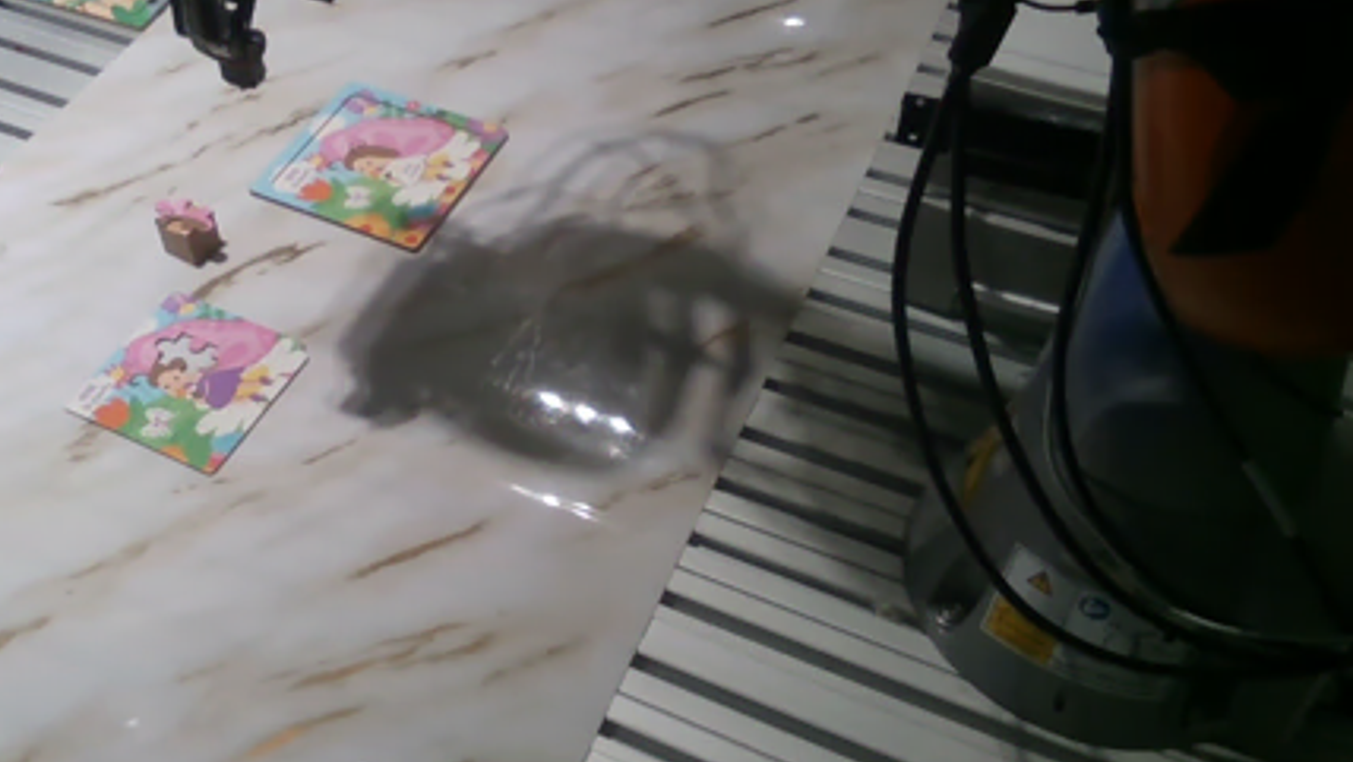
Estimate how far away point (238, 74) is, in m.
0.790
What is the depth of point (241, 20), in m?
0.766
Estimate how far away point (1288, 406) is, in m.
0.515
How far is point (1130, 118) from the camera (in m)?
0.510
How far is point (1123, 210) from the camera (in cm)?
52.8
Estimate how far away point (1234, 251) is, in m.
0.489
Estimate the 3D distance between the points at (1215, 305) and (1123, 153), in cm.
6.2
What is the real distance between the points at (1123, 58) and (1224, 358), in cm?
11.2
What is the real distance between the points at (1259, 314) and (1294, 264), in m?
0.023
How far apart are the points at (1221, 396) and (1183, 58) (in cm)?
13.0
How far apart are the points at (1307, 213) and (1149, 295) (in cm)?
6.7
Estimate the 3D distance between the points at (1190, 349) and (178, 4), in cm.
49.7
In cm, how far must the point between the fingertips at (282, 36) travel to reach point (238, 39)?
5.8
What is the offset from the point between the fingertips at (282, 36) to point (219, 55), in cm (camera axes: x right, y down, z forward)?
-2.8, 2.0, -4.9
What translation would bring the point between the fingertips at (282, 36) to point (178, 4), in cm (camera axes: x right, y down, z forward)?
-4.2, 0.2, -8.8
